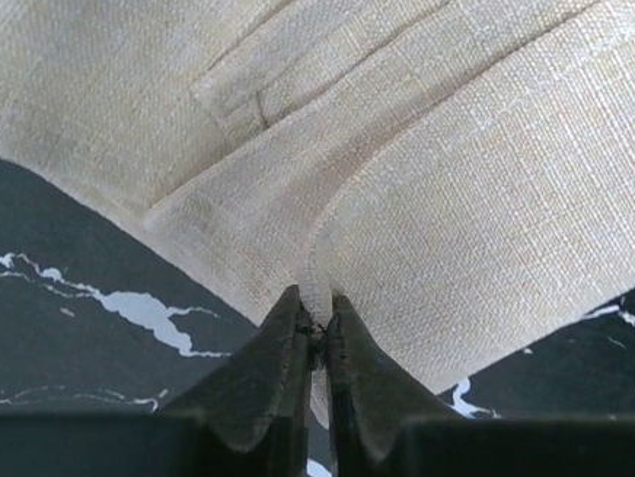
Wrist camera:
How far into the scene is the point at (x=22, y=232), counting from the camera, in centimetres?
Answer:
15.8 centimetres
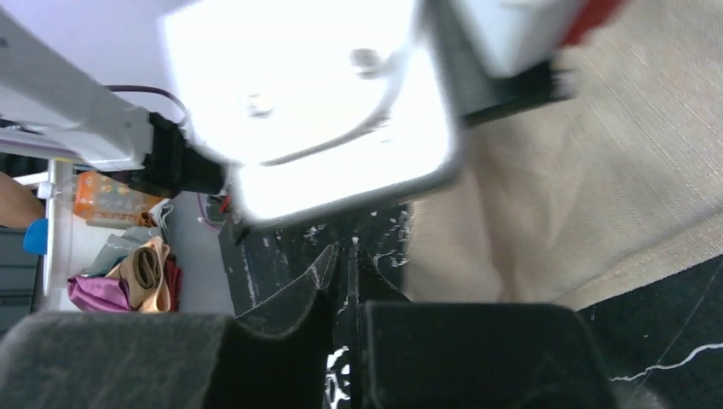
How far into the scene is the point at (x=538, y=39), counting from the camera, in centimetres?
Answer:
4.6 centimetres
